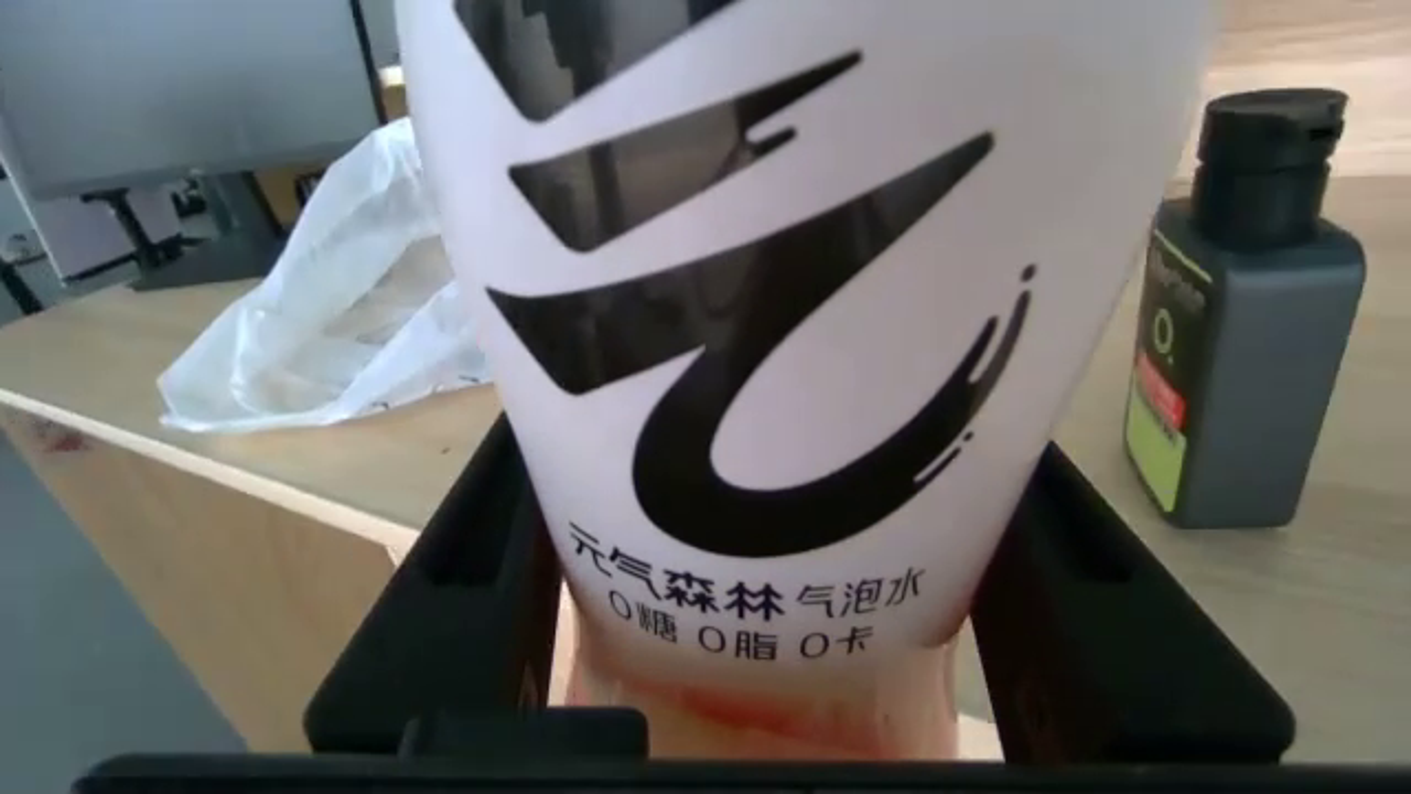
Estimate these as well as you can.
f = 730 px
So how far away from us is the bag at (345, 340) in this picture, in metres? Somewhere near 0.573 m.
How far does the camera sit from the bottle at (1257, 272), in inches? 7.8 in from the camera.
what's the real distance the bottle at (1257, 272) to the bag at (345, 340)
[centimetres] It's about 57.3 cm.
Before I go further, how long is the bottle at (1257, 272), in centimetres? I'd say 13.3 cm.
